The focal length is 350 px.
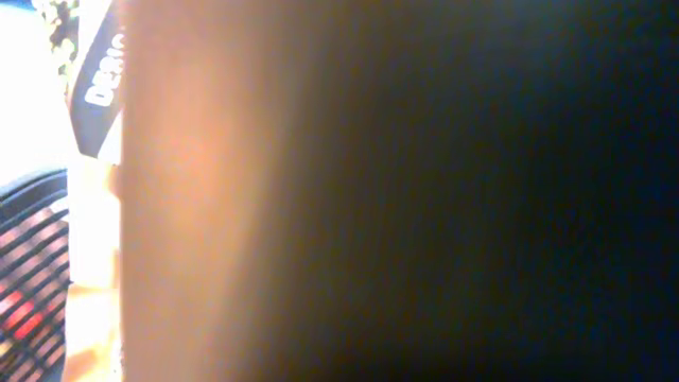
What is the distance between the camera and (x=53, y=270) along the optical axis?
0.424m

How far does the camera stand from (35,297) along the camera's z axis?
0.409 meters

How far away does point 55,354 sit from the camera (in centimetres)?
43.5

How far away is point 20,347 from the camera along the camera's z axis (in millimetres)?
398

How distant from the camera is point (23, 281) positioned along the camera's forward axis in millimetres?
396

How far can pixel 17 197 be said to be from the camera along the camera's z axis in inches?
14.85

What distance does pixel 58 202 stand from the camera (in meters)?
0.415
